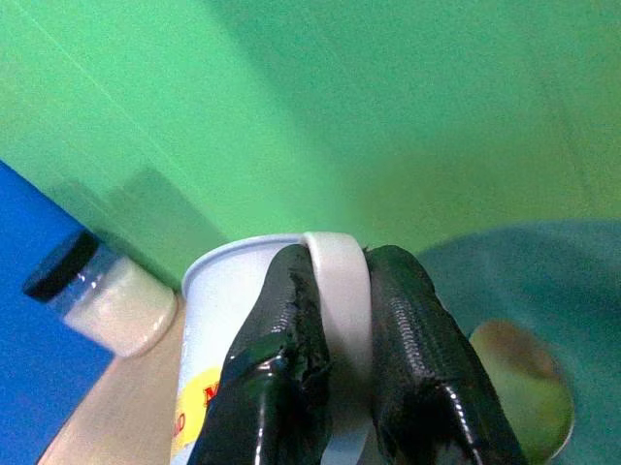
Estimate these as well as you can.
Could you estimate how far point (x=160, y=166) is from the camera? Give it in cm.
36.7cm
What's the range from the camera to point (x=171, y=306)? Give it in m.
0.550m
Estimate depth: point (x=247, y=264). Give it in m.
0.128m
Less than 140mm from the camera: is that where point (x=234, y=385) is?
yes
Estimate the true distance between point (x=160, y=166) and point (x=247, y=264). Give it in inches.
10.9in
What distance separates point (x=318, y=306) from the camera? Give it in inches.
2.8in
